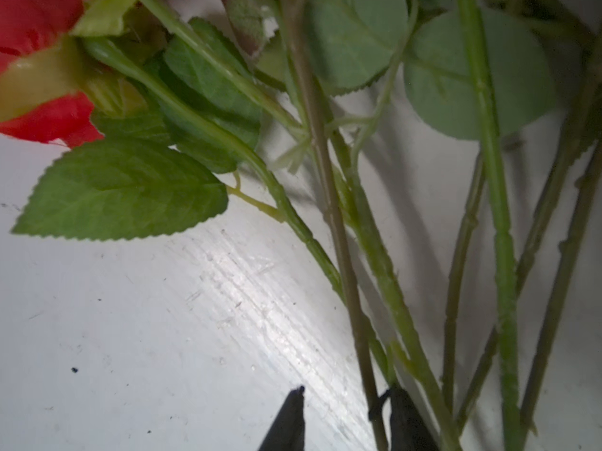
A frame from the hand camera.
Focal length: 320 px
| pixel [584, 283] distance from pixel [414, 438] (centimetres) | 8.9 |
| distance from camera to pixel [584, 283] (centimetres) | 10.4 |
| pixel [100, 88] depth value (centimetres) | 11.2 |
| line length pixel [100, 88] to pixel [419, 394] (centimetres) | 15.0 |
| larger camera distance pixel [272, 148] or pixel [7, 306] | pixel [7, 306] |
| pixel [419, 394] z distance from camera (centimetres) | 12.1 |
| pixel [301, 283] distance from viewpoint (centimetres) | 13.0 |
